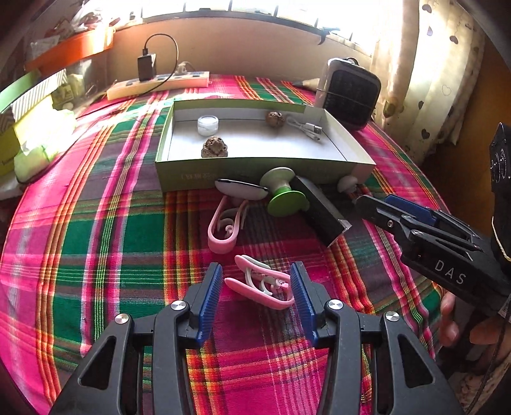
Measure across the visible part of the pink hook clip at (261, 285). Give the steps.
Real span ≈ 2.4 cm
Opposite edges: (254, 300), (270, 267)
Apparent span = √((270 − 254)² + (300 − 267)²) = 37 px
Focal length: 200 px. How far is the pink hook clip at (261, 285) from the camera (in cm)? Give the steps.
Distance = focal length × real span / apparent span = 200 × 2.4 / 37 = 13.0 cm
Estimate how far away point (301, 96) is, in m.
0.423
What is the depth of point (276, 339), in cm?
11.4
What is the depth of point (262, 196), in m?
0.159
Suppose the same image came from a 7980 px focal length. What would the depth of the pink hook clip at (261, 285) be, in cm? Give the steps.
Distance = focal length × real span / apparent span = 7980 × 2.4 / 37 = 517.6 cm
